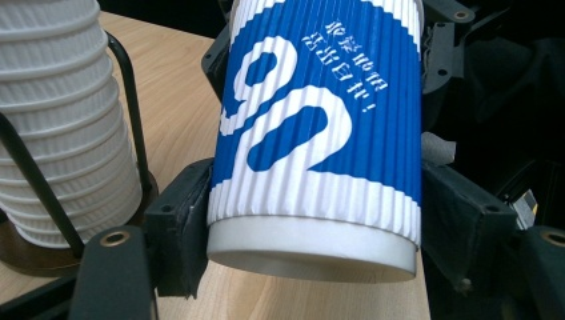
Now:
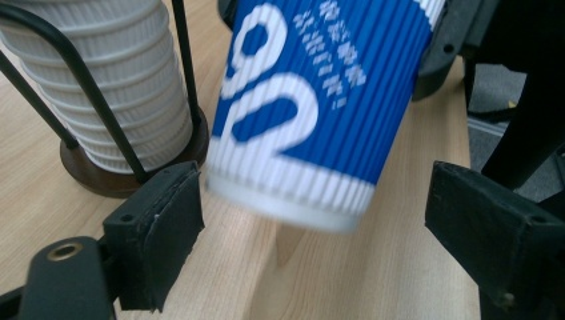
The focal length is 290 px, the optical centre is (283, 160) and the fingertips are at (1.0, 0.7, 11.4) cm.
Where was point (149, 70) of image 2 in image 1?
[94, 142]
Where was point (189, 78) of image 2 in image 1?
[140, 144]
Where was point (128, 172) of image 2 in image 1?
[64, 246]
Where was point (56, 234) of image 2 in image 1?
out of view
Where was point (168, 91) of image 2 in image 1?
[115, 160]
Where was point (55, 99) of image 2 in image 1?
out of view
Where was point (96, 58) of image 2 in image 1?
[35, 131]
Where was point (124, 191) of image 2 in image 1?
[55, 268]
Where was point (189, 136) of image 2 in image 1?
[138, 203]
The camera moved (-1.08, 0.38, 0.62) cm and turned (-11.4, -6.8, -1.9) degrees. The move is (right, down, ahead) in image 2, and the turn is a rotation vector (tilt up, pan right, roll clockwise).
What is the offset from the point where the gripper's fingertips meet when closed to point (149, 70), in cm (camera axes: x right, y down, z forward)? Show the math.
Match in image 1: (94, 142)
Lens distortion: small, but the shift is too small to rely on once the turn is undone
Depth ≈ 15.5 cm
Right of the camera = (x − centre x) × depth ÷ focal length = (149 − 283) × 15.5 ÷ 290 = -7.2 cm
Down from the camera = (y − centre y) × depth ÷ focal length = (70 − 160) × 15.5 ÷ 290 = -4.8 cm
Offset = (right, down, depth) − fingertips = (-7.2, -4.8, 15.5) − (1.0, 0.7, 11.4) = (-8.2, -5.5, 4.1) cm
Would the fingertips close on that exact spot? no
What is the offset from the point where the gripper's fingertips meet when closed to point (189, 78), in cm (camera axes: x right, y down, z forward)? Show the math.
Match in image 1: (140, 144)
Lens distortion: small, but the shift is too small to rely on once the turn is undone
Depth ≈ 20.2 cm
Right of the camera = (x − centre x) × depth ÷ focal length = (189 − 283) × 20.2 ÷ 290 = -6.5 cm
Down from the camera = (y − centre y) × depth ÷ focal length = (78 − 160) × 20.2 ÷ 290 = -5.7 cm
Offset = (right, down, depth) − fingertips = (-6.5, -5.7, 20.2) − (1.0, 0.7, 11.4) = (-7.5, -6.4, 8.8) cm
Would the fingertips close on that exact spot? no
